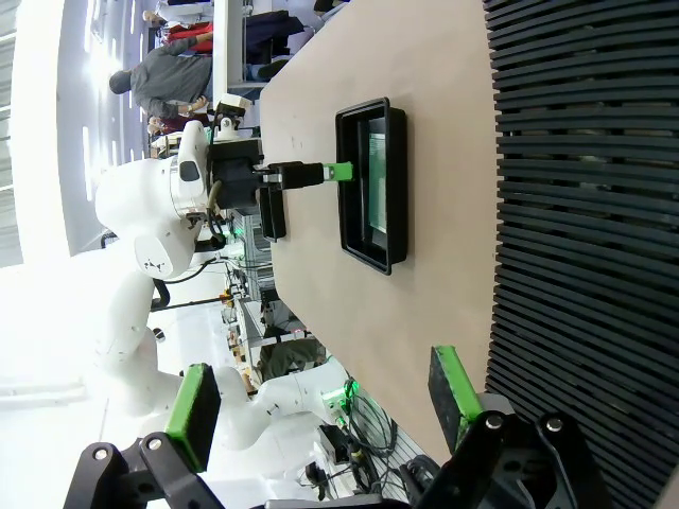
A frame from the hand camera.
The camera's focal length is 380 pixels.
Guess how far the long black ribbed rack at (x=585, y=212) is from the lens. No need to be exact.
About 20 cm.
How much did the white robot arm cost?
Can't tell from the photo.
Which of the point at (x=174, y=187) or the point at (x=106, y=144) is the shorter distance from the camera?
The point at (x=174, y=187).
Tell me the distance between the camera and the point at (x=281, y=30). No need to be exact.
About 239 cm.
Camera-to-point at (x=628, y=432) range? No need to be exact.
About 17 cm.
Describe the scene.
A gripper with two fingers reaches over a tan table, with a black ribbed surface along one side. Across the table, a white robot arm holds its gripper at a black tray. People and more equipment are visible in the background, and the view is turned sideways.
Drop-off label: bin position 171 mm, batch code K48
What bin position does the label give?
The label gives a bin position of 171 mm.
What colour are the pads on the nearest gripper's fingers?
Bright green.
